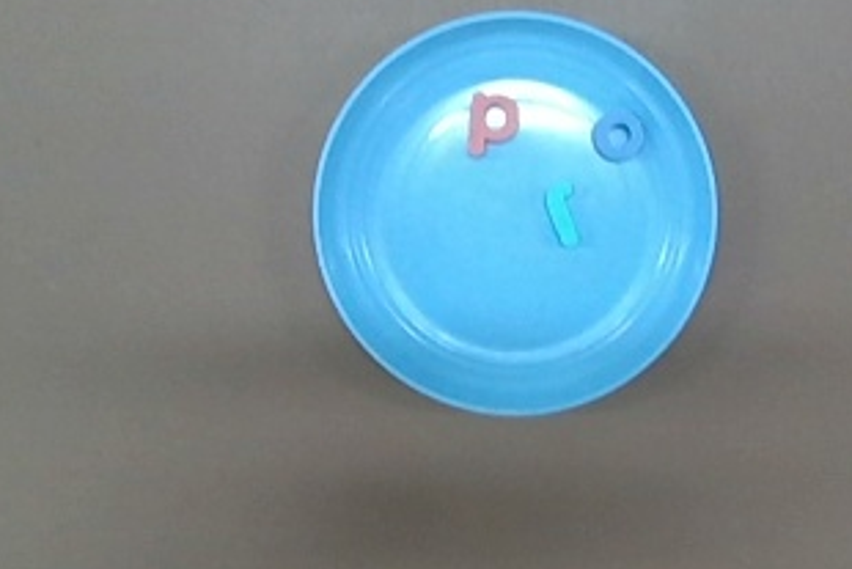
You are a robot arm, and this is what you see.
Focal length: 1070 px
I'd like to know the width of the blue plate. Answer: Approx. 7.8 inches
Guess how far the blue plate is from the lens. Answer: Approx. 21.3 inches
